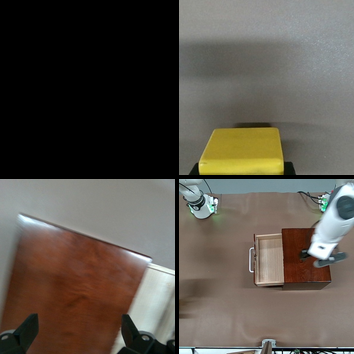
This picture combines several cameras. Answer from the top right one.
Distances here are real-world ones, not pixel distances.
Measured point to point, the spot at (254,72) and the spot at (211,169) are 0.08 metres apart.
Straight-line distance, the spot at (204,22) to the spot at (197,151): 0.10 metres.
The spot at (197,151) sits 0.18 metres from the camera.
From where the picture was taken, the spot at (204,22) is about 0.17 metres away.
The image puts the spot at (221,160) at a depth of 0.13 metres.
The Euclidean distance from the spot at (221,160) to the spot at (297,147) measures 0.07 metres.
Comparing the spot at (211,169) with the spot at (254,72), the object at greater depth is the spot at (254,72).
